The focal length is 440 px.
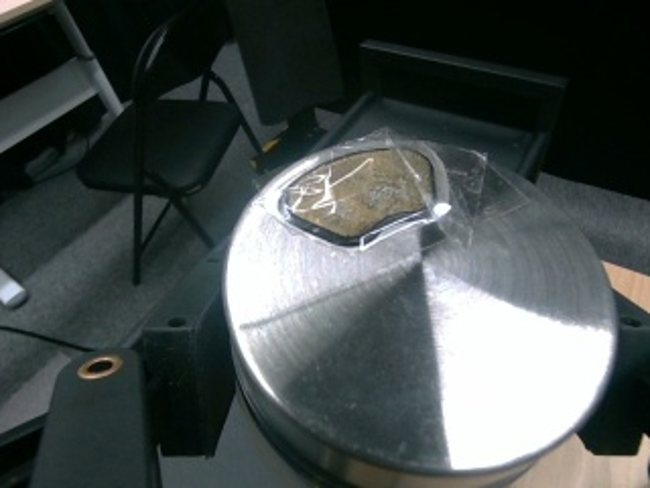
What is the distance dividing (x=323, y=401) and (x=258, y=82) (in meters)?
1.521

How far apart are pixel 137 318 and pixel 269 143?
905 mm

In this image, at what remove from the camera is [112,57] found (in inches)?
77.77

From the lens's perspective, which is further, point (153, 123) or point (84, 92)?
point (84, 92)

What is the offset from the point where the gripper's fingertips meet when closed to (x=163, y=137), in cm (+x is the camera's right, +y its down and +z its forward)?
(-46.5, -30.6, 114.0)

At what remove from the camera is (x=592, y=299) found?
69 mm

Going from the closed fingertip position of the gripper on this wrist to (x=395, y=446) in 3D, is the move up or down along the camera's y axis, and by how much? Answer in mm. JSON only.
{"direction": "down", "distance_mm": 19}

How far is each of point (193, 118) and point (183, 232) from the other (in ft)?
1.685

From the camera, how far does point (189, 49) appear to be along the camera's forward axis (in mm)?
1108

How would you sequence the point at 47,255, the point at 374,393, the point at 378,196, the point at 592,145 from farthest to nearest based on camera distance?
the point at 47,255 > the point at 592,145 > the point at 378,196 > the point at 374,393

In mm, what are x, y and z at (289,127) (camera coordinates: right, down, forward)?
(-138, -462, 1754)

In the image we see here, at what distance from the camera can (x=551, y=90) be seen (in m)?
0.252

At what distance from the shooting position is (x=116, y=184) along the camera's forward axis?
116.1 cm

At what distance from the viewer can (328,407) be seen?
60 mm

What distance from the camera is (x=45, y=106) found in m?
1.778

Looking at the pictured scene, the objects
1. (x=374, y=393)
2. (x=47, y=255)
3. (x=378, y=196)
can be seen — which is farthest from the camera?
(x=47, y=255)

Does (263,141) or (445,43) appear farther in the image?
(263,141)

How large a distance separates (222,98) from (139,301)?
95.5 centimetres

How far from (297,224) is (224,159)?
193.0 centimetres

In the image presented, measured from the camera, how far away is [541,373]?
0.061m

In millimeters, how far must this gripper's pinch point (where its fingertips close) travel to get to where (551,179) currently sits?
1611

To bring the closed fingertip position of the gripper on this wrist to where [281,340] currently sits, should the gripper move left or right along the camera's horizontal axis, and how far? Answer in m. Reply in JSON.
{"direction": "left", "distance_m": 0.021}

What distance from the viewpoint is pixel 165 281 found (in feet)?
5.020

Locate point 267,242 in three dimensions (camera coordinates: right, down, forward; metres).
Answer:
(-0.010, 0.000, 0.077)

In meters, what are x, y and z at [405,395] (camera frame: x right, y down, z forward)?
(0.011, 0.021, 0.060)

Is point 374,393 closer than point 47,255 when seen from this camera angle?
Yes

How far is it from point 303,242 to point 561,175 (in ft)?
4.931
